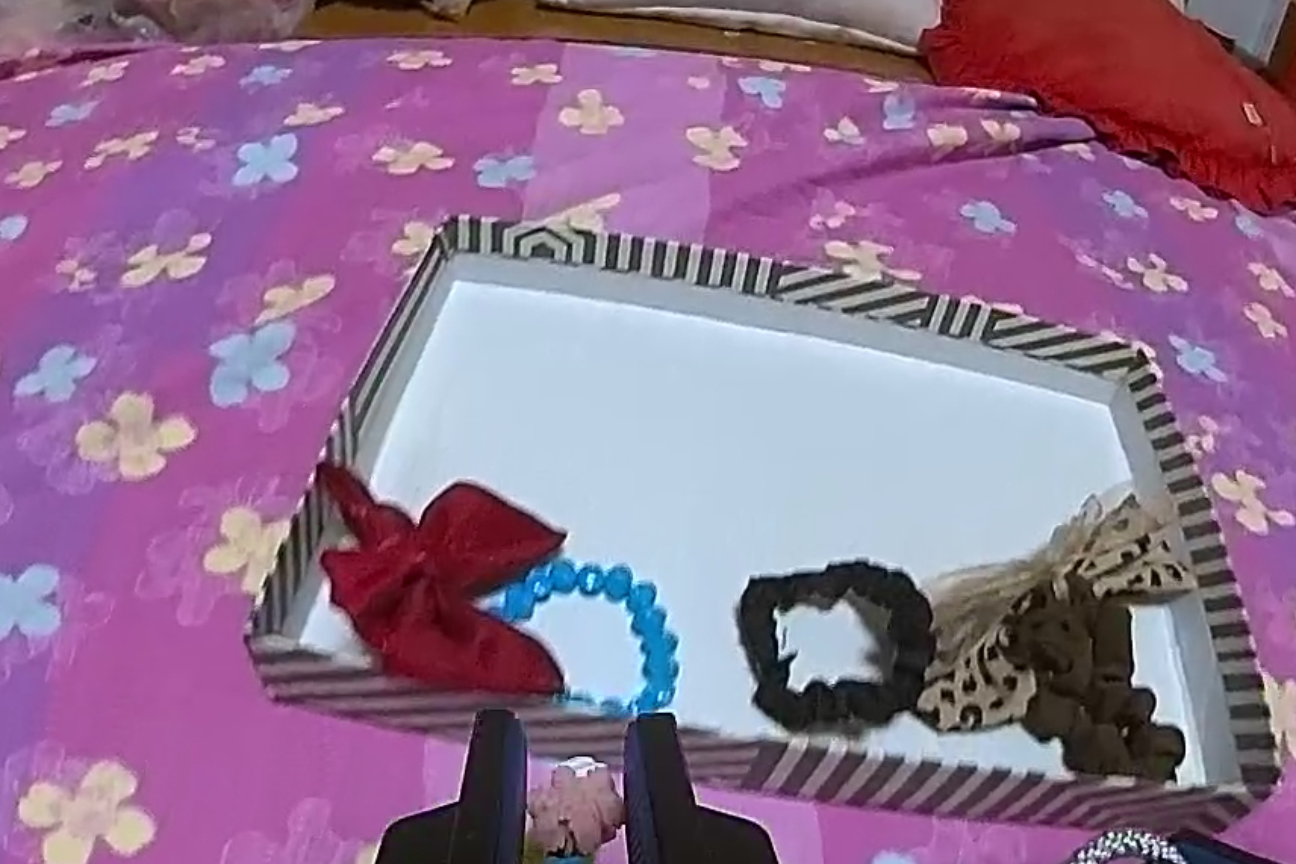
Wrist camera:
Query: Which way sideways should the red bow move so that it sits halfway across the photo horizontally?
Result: Right.
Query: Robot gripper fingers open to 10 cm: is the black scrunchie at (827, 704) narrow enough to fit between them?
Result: Yep.
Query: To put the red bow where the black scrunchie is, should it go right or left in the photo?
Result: Right.
